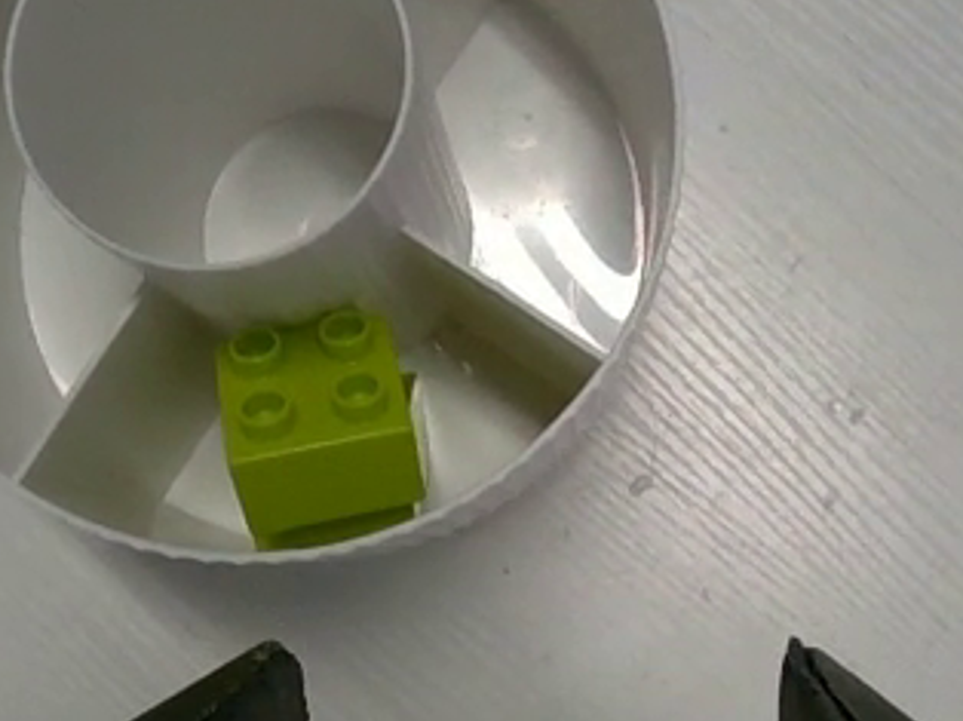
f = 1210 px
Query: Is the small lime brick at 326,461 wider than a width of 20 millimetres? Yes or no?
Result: yes
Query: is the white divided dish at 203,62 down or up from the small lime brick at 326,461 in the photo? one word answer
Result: up
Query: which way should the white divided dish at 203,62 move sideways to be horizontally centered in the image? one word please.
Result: right
